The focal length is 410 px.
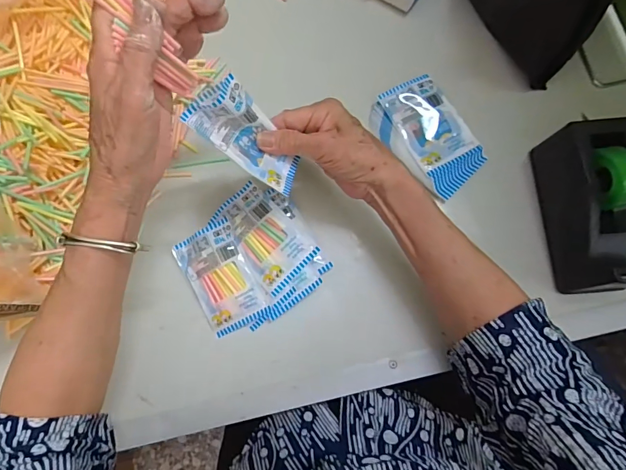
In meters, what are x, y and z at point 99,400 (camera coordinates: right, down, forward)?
(-0.168, 0.130, 0.308)

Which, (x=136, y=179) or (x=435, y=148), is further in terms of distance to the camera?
(x=435, y=148)

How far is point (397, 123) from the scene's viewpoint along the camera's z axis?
437mm

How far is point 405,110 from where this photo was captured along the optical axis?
44.0 centimetres

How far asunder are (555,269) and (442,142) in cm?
16.7

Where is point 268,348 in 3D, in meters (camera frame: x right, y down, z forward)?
(-0.044, 0.112, 0.398)

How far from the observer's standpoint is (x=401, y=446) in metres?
0.394

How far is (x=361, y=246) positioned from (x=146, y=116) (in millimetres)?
245

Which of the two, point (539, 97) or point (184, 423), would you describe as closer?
point (184, 423)

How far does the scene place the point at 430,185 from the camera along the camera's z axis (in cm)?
42.5

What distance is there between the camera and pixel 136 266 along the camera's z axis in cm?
40.3

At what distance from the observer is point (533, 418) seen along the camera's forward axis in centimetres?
29.7

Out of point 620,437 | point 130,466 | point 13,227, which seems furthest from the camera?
point 130,466

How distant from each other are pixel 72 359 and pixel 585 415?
13.73 inches

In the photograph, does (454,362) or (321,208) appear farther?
(321,208)

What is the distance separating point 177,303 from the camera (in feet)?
1.323

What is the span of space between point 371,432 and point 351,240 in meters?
0.186

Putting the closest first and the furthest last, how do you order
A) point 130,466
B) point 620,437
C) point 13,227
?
point 620,437, point 13,227, point 130,466

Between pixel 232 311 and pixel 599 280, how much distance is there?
331 millimetres

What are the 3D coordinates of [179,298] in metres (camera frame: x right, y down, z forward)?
(-0.136, 0.065, 0.404)

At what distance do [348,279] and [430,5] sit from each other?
1.093ft

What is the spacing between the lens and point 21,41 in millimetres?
413

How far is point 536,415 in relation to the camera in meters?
0.296
